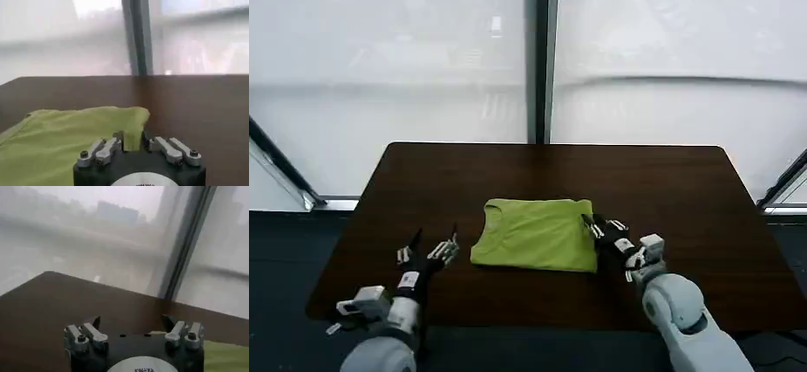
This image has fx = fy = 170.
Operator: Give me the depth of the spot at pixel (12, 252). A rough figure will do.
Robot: 31 inches
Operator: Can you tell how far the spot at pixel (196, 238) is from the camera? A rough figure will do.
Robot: 29 inches
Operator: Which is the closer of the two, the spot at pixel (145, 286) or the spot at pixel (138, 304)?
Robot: the spot at pixel (138, 304)
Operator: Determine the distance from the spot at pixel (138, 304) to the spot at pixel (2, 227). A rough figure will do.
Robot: 28 inches
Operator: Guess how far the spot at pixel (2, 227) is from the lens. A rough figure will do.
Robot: 30 inches
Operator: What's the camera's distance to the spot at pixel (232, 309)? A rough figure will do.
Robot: 33 inches
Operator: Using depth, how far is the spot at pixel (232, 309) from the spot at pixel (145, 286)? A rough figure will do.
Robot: 18 inches
